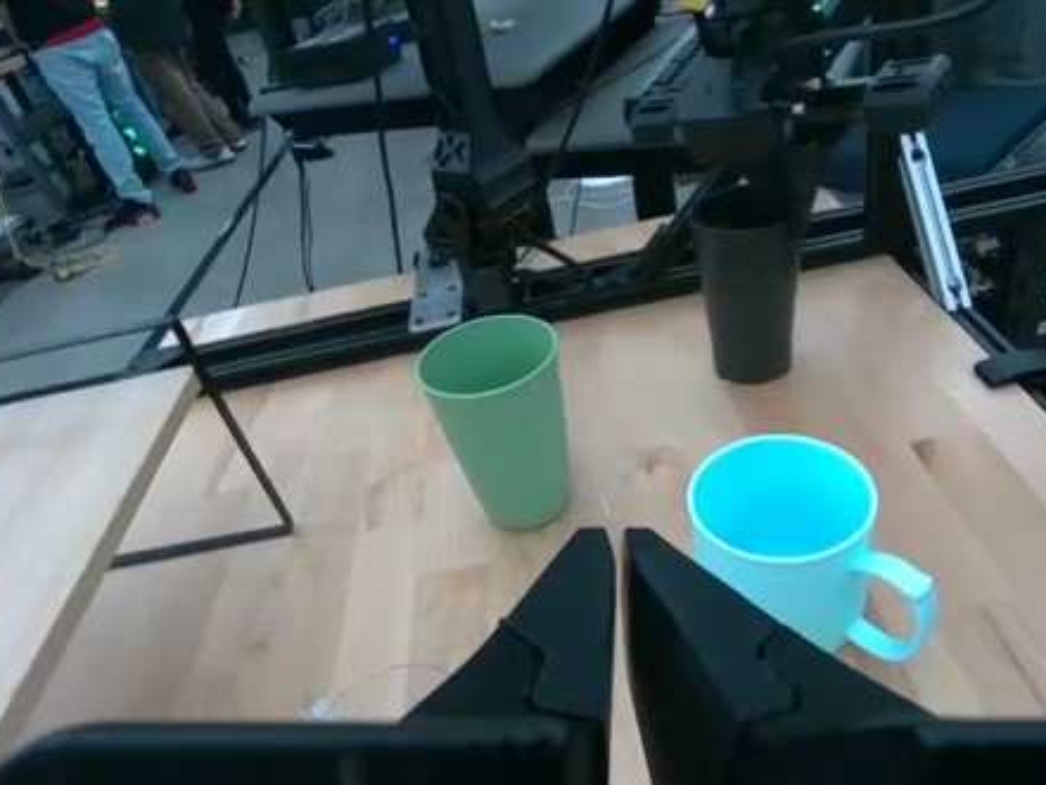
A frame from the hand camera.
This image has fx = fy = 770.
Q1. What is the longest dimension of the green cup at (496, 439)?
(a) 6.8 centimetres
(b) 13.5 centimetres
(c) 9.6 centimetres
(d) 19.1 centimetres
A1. (b)

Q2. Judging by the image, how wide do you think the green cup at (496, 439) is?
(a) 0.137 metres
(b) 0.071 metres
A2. (b)

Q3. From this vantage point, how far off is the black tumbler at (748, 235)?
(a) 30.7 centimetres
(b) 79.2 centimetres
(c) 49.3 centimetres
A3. (c)

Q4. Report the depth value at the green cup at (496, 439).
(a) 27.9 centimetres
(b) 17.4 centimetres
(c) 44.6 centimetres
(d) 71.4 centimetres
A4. (c)

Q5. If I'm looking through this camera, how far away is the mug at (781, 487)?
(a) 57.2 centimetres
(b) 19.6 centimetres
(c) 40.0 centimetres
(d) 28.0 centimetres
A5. (c)

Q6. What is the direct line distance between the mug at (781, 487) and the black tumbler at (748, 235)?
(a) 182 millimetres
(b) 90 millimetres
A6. (a)

